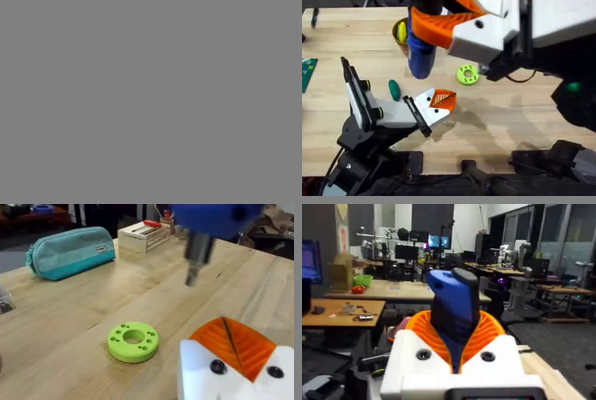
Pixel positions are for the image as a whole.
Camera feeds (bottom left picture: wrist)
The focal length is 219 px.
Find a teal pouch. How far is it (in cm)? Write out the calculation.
Pixel: (69, 252)
Endpoints: (28, 266), (112, 238)
Apparent size = sqrt((112 - 28)**2 + (266 - 238)**2) = 89 px
True size ~ 22.1 cm
Distance = focal length * true size / apparent size = 219 * 22.1 / 89 = 54.4 cm
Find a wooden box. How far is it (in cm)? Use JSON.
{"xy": [144, 235], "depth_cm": 68.3}
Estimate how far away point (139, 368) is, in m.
0.347
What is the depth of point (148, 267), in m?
0.634
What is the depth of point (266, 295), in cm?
57.9
